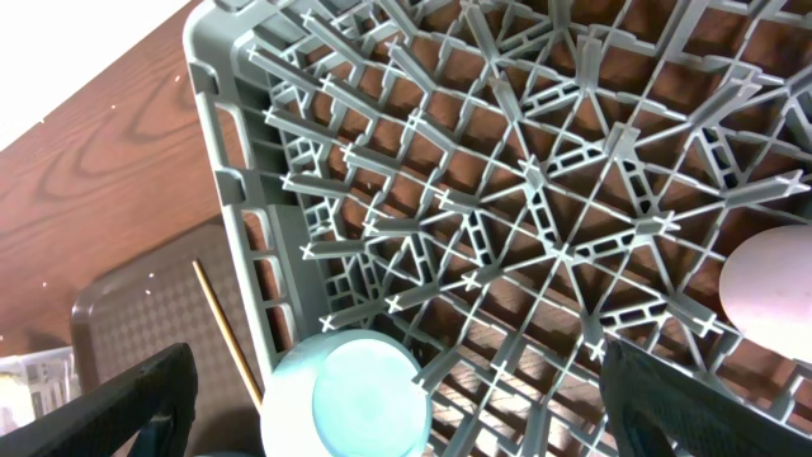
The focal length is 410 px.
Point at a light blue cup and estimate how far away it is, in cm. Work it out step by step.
Location: (345, 405)
Edge pixels: (265, 393), (424, 393)
Apparent size = 424 − 265 = 159 px
True size ≈ 10.6 cm
Distance from the camera = focal length × true size ÷ apparent size = 410 × 10.6 ÷ 159 = 27.3 cm
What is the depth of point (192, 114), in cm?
45.2
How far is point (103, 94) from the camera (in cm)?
50.8
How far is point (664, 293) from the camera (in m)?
0.275
